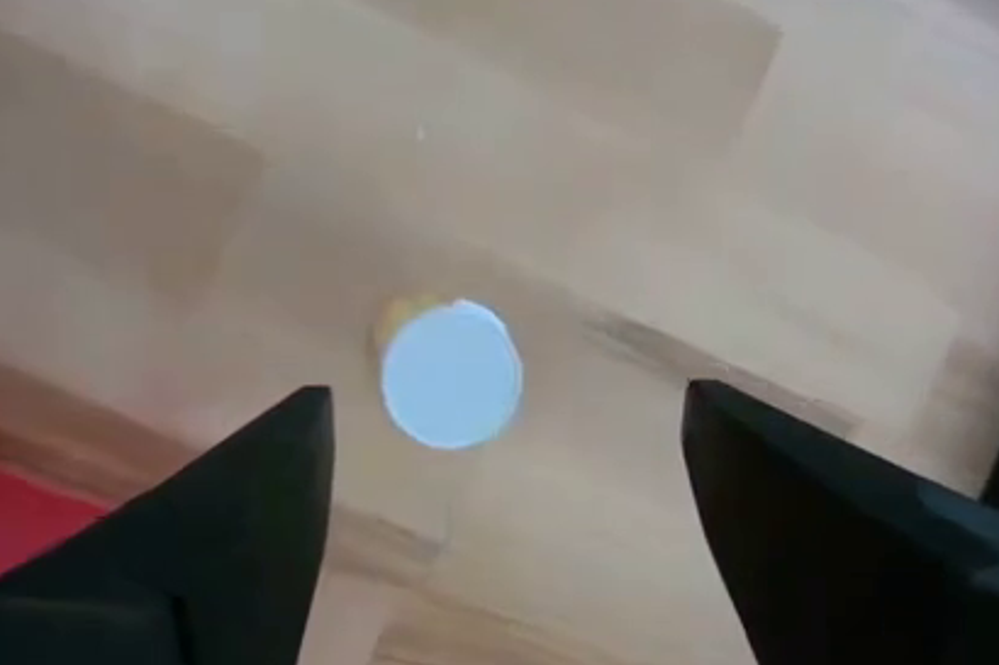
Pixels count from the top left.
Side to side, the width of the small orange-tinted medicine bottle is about 2.6 cm.
